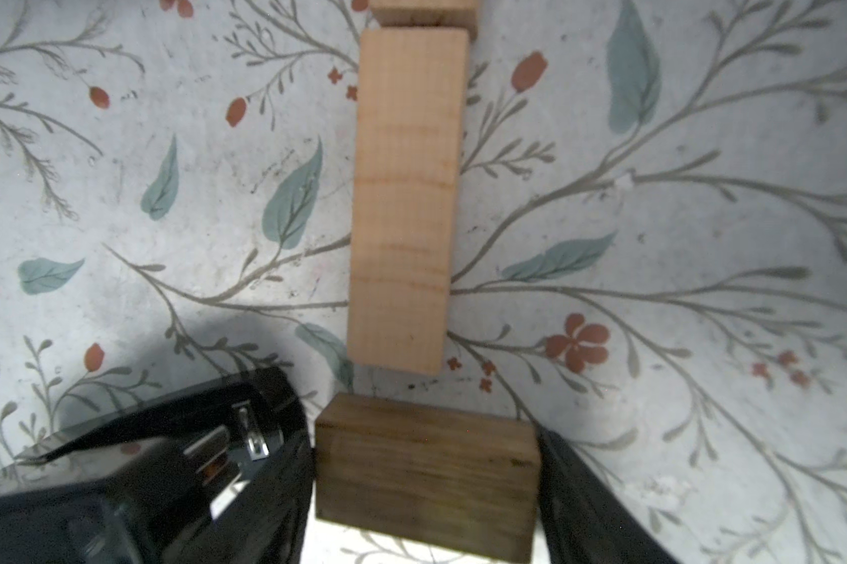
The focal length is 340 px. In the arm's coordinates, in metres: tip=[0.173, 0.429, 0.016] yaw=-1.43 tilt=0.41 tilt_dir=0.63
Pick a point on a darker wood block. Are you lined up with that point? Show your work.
Darker wood block: at (425, 476)
Where the gripper would land: (430, 449)
Gap right in the picture ≈ 0.001 m
Gap up in the picture ≈ 0.000 m
Picture right, in the arm's axes = (cos(yaw), sin(yaw)) = (cos(-1.43), sin(-1.43)) = (0.140, -0.990)
Picture up, in the arm's axes = (-sin(yaw), cos(yaw)) = (0.990, 0.140)
Move = gap right * picture right + gap up * picture up = 0.001 * (0.140, -0.990) + 0.000 * (0.990, 0.140) = (0.000, -0.001) m
Goal = tip + move = (0.173, 0.429) + (0.000, -0.001) = (0.173, 0.428) m
Distance to move = sqrt(0.000^2 + (-0.001)^2) = 0.001 m
Lined up (within 0.02 m)? 0.001 < 0.02, so yes
